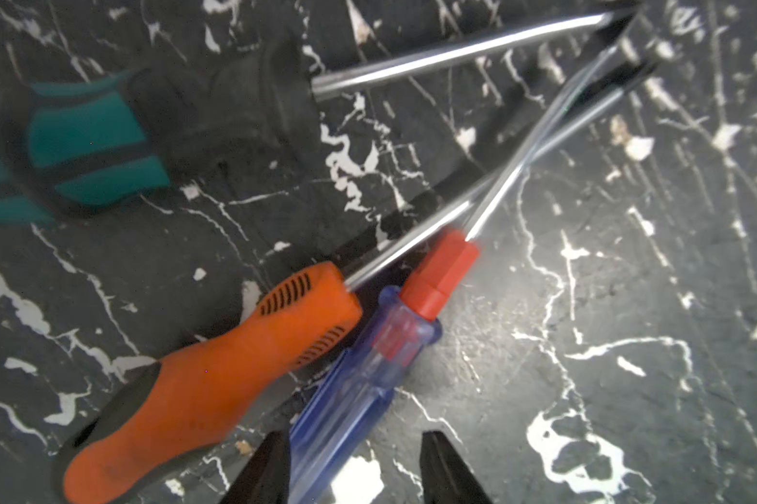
Question: With col = 1 - int(2 * x / width), which index would the green screwdriver at pixel column 55, row 154 get, column 1 or column 0?
Answer: column 1

Question: A horizontal scan of the image sees the green screwdriver at pixel column 55, row 154 before the orange screwdriver at pixel column 204, row 388. At which edge, left or right, does the scan finish?
Answer: right

Question: Approaching the blue screwdriver at pixel column 357, row 379 to sweep it over to the orange screwdriver at pixel column 204, row 388: come at it from the left or right, in camera terms?
Answer: right

